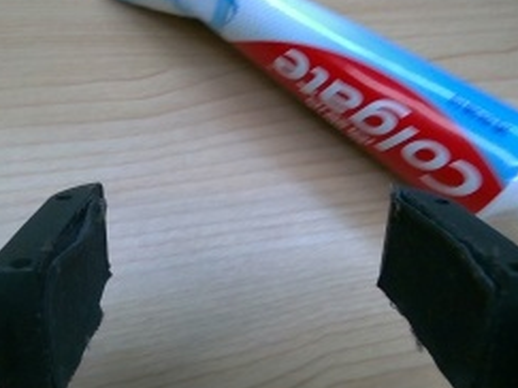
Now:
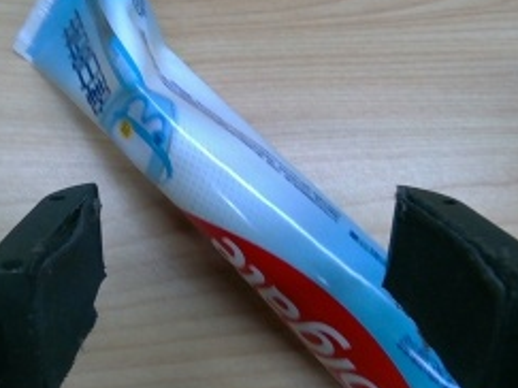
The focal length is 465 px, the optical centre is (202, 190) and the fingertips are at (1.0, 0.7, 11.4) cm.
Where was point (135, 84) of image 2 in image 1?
out of view
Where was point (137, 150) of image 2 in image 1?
[203, 1]
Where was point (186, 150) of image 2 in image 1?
out of view
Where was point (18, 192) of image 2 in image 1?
[93, 75]
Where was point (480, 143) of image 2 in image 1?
[477, 25]
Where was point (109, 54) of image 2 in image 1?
out of view
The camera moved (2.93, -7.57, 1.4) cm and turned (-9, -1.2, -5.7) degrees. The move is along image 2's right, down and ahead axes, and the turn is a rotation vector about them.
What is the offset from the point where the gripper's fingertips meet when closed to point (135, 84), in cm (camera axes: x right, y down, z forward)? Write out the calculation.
Same point in image 1: out of view, so can't triangulate
Estimated depth ≈ 12.7 cm
Right of the camera = (x - centre x) * depth / focal length = (135 - 202) * 12.7 / 465 = -1.8 cm
Down from the camera = (y - centre y) * depth / focal length = (84 - 190) * 12.7 / 465 = -2.9 cm
From the fingertips = (right, down, depth) - fingertips = (-1.8, -2.9, 12.7) - (1.0, 0.7, 11.4) = (-2.8, -3.6, 1.3) cm
Between the fingers? no
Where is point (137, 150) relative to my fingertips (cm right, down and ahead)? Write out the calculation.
Same point in image 1: (203, 1)
Lens distortion: small
Without the rotation = (203, 1) rotated by (9, 1.2, 5.7) degrees = (237, -89)
Disparity in y = -89 - 150 = -239 px
Pixels from centre = -89 - 190 = -279 px
Depth = (focal length * move down - pixels from centre * move ahead) / disparity = (465 * (-7.57) - (-279) * 1.4) / (-239) = (-3520.05 - (-390.6)) / (-239) = -3129.45 / (-239) = 13.1 cm
Right of the camera = (x - centre x) * depth / focal length = (137 - 202) * 13.1 / 465 = -1.8 cm
Down from the camera = (y - centre y) * depth / focal length = (150 - 190) * 13.1 / 465 = -1.1 cm
From the fingertips = (right, down, depth) - fingertips = (-1.8, -1.1, 13.1) - (1.0, 0.7, 11.4) = (-2.8, -1.8, 1.7) cm
Between the fingers? no
